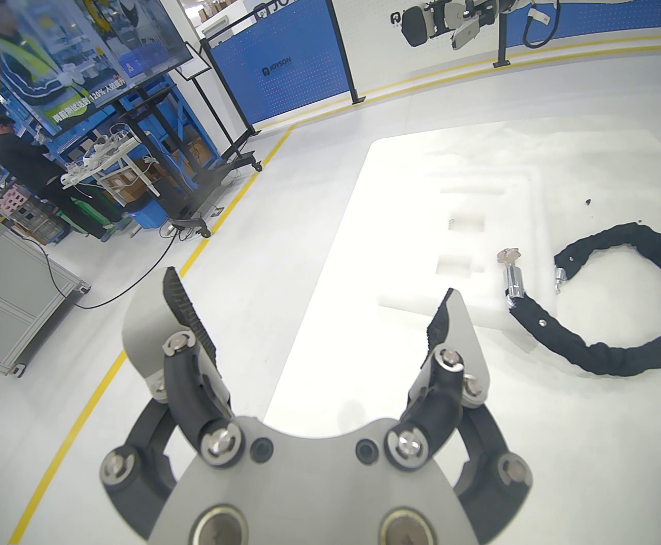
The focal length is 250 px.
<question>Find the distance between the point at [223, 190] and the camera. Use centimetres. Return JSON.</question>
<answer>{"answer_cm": 254.8}</answer>
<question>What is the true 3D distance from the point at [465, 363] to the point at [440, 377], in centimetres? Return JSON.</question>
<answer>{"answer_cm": 1.5}</answer>
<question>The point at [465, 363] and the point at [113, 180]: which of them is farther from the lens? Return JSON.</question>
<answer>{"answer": "point at [113, 180]"}</answer>
